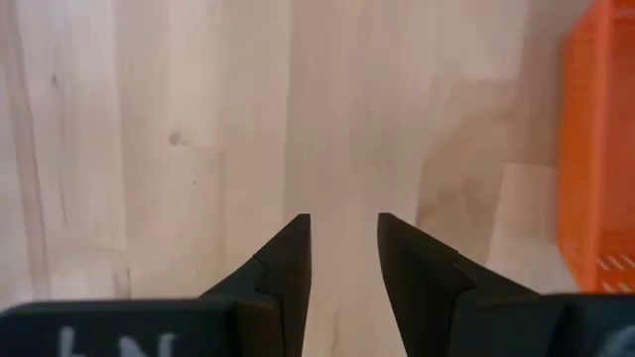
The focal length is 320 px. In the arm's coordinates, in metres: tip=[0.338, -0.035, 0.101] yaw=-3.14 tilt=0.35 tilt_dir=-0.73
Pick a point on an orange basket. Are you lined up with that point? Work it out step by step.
Orange basket: at (596, 233)
Spot straight below the gripper: (375, 187)
Error right in the image ≈ 0.101 m
Error up in the image ≈ -0.009 m
Image right, in the arm's axes = (cos(yaw), sin(yaw)) = (cos(-3.14), sin(-3.14)) = (-1.000, -0.002)
Image up, in the arm's axes = (-sin(yaw), cos(yaw)) = (0.002, -1.000)
Move = error right * image right + error up * image up = 0.101 * (-1.000, -0.002) + (-0.009) * (0.002, -1.000) = (-0.101, 0.009) m
Goal = tip + move = (0.338, -0.035) + (-0.101, 0.009) = (0.237, -0.026) m
Distance to move = sqrt((-0.101)^2 + 0.009^2) = 0.101 m
Lined up (within 0.02 m)? 0.101 >= 0.02, so no
